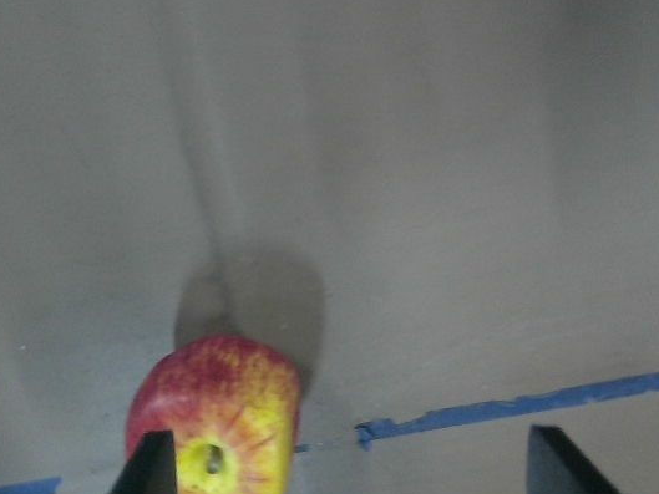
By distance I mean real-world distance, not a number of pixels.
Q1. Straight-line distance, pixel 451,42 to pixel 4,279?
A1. 22.0cm

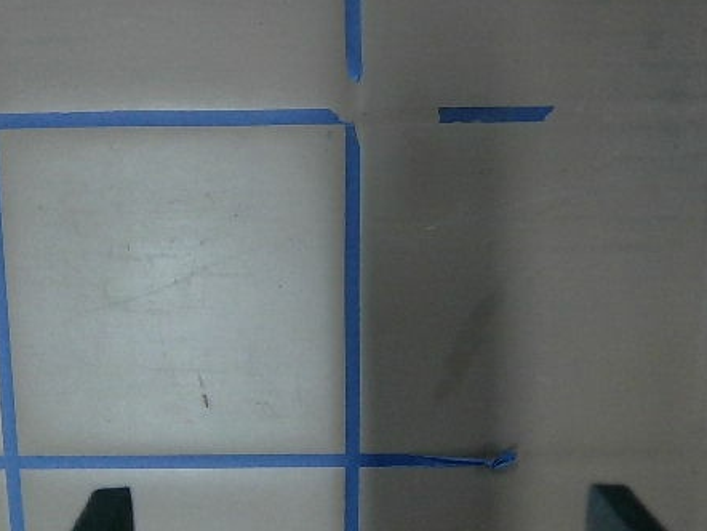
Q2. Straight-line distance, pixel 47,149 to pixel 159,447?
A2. 21.9cm

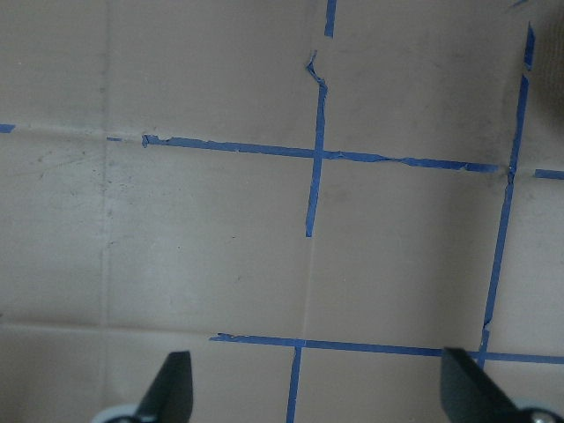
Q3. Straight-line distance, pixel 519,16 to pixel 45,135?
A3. 56.9cm

